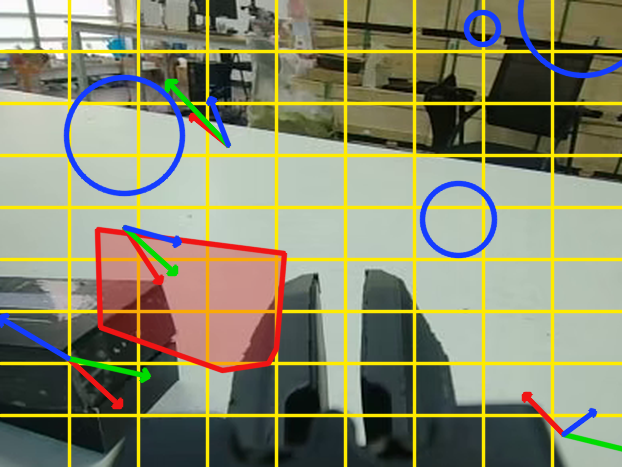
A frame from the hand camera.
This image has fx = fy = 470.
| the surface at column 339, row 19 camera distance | 123.4 inches |
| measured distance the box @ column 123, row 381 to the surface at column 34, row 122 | 25.7 inches |
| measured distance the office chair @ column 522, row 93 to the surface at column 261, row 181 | 90.0 inches |
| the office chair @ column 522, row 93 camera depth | 95.0 inches |
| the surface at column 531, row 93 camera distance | 93.8 inches |
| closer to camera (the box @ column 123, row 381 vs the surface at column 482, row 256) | the box @ column 123, row 381 |
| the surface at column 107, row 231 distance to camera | 14.6 inches |
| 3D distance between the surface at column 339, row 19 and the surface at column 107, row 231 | 120.9 inches |
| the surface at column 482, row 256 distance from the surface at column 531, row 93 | 92.1 inches |
